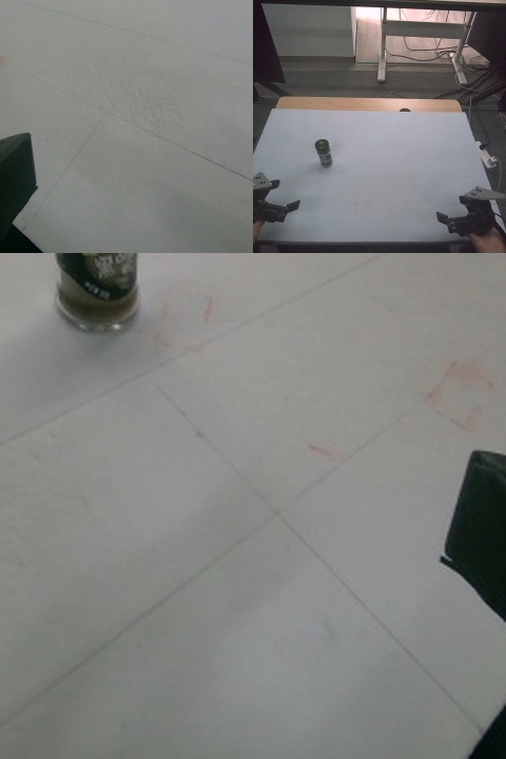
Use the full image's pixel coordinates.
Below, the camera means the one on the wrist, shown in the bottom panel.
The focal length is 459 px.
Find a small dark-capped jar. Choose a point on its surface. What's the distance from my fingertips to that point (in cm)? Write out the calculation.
Where the fingertips would meet: at (212, 486), depth ~ 10.8 cm
Small dark-capped jar: at (96, 287), depth ~ 20.6 cm
Ahead = object depth - fingertip depth = 20.6 - 10.8 = 9.8 cm
Right of the fingertips ~ -4.8 cm
Down from the fingertips ~ -9.4 cm
Straight-line distance = sqrt(ahead**2 + right**2 + down**2) = sqrt(9.8**2 + (-4.8)**2 + (-9.4)**2) = 14.4 cm
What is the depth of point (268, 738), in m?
0.149
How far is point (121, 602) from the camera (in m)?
0.164
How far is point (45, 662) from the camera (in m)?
0.150
